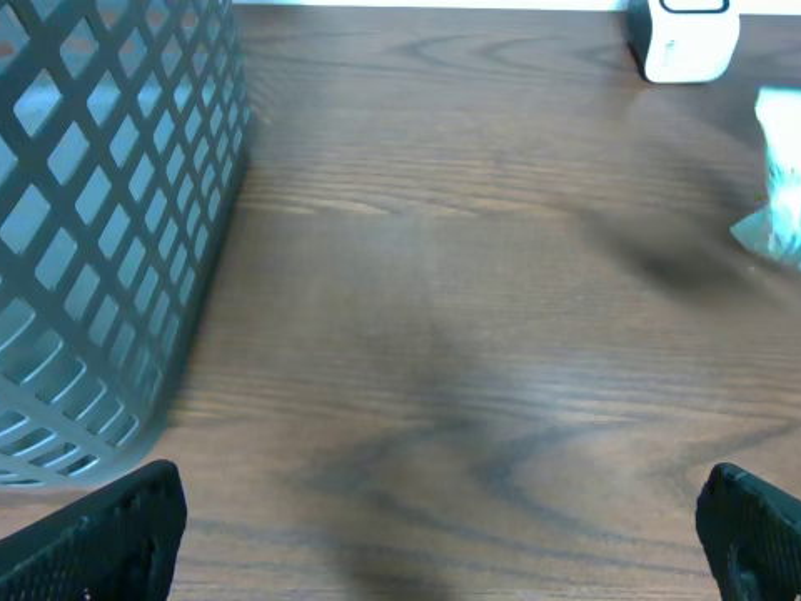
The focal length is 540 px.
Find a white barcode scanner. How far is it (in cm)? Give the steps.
Location: (680, 30)
Opposite edges: (629, 41), (736, 41)
Size in the image = 736 − 629 = 107 px
Actual size ≈ 10.5 cm
Distance = focal length × actual size ÷ size in the image = 540 × 10.5 ÷ 107 = 53.0 cm
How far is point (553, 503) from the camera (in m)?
0.321
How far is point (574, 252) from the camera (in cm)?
43.1
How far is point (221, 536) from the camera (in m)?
0.306
